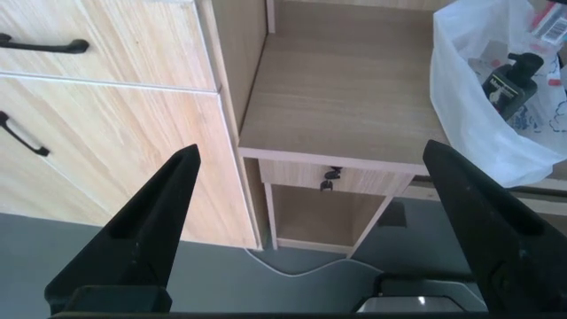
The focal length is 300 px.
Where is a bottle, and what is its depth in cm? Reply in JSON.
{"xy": [508, 87], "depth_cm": 45.8}
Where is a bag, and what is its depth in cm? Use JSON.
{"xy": [515, 149], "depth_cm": 40.3}
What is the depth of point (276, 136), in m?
0.515
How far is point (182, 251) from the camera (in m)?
1.138
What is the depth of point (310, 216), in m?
1.074
